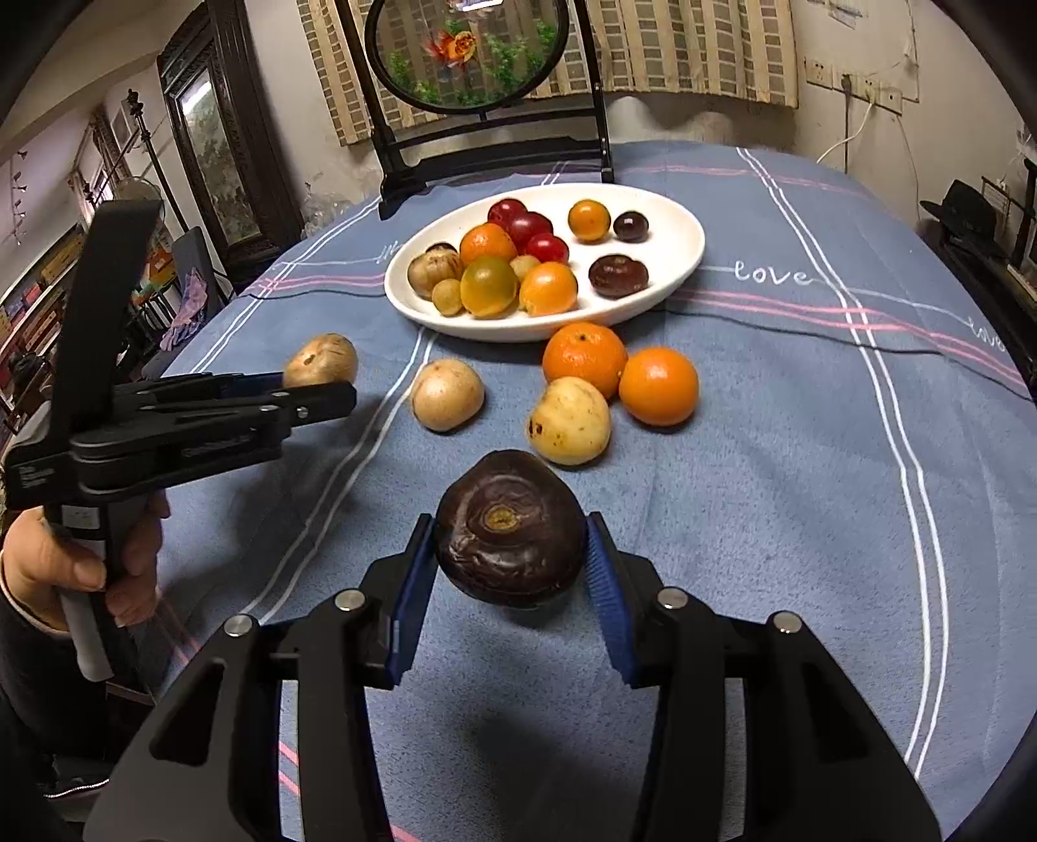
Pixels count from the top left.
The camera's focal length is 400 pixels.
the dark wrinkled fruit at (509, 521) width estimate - 43mm
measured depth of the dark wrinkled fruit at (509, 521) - 105mm
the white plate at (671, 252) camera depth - 273mm
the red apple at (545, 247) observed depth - 276mm
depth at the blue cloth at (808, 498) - 141mm
